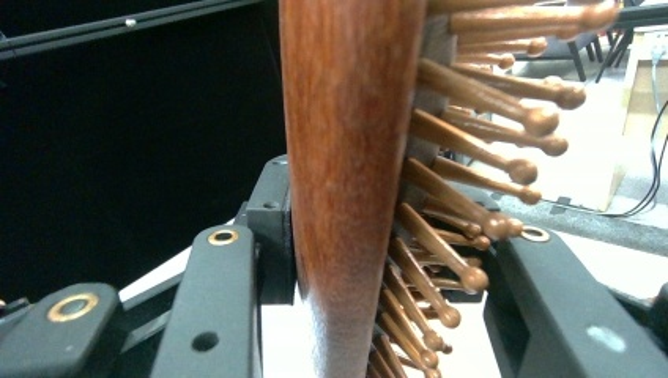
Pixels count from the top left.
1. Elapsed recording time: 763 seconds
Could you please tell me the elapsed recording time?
763 seconds
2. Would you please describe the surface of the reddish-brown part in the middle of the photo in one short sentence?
It has a smooth, glossy surface with a visible wood grain.
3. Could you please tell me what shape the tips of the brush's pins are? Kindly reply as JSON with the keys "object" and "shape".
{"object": "tips of the brush's pins", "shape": "rounded"}
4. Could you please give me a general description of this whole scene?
A close-up view shows a reddish-brown wooden brush with many pins, positioned between the dark jaws of a gripper. A black area fills the left background, while a brighter area with some furniture and dark cables is visible on the right.
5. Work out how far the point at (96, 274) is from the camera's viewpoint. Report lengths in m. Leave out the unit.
1.111
